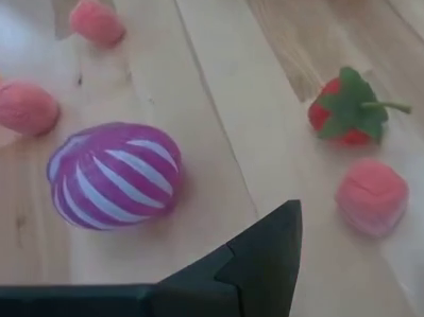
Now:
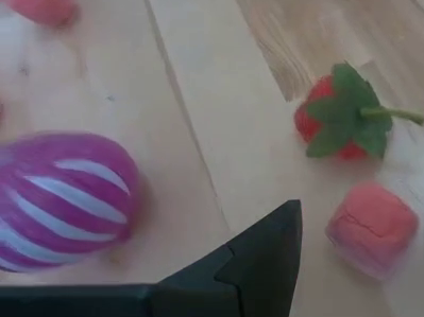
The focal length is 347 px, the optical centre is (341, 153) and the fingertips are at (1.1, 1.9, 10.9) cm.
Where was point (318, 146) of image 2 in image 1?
[328, 130]
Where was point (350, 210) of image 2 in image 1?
[353, 177]
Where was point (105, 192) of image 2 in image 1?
[161, 166]
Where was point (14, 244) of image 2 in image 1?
[97, 201]
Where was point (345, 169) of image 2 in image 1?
[349, 153]
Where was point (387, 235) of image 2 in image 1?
[382, 195]
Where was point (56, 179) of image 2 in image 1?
[127, 152]
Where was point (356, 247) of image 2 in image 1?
[358, 205]
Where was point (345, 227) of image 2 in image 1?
[349, 191]
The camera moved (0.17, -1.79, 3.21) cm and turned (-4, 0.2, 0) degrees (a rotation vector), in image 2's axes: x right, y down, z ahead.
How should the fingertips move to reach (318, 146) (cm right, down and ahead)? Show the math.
Match in image 1: (328, 130)
Lens distortion: small
With the camera's turn undone = (328, 130) rotated by (4, -0.2, 0) degrees = (327, 106)
Disparity in y = 106 - 146 = -40 px
Pixels from centre = 106 - 153 = -47 px
Depth = (focal length × move down - pixels from centre × move ahead) / disparity = (347 × (-1.79) - (-47) × 3.21) / (-40) = (-621.13 - (-150.87)) / (-40) = -470.26 / (-40) = 11.8 cm
Right of the camera = (x - centre x) × depth / focal length = (318 - 341) × 11.8 / 347 = -0.8 cm
Down from the camera = (y - centre y) × depth / focal length = (146 - 153) × 11.8 / 347 = -0.2 cm
Offset = (right, down, depth) - fingertips = (-0.8, -0.2, 11.8) - (1.1, 1.9, 10.9) = (-1.9, -2.1, 0.9) cm
Is that point where the fingertips would close? no
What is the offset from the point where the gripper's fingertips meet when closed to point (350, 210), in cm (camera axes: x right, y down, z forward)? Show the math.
Match in image 1: (353, 177)
Lens distortion: small
With the camera's turn undone = (353, 177) rotated by (4, -0.2, 0) degrees = (352, 153)
Disparity in y = 153 - 210 = -57 px
Pixels from centre = 153 - 153 = 0 px
Depth = (focal length × move down - pixels from centre × move ahead) / disparity = (347 × (-1.79) - 0 × 3.21) / (-57) = (-621.13 - 0) / (-57) = -621.13 / (-57) = 10.9 cm
Right of the camera = (x - centre x) × depth / focal length = (350 - 341) × 10.9 / 347 = 0.3 cm
Down from the camera = (y - centre y) × depth / focal length = (210 - 153) × 10.9 / 347 = 1.8 cm
Offset = (right, down, depth) - fingertips = (0.3, 1.8, 10.9) - (1.1, 1.9, 10.9) = (-0.8, -0.1, 0.0) cm
Is that point where the fingertips would close? yes
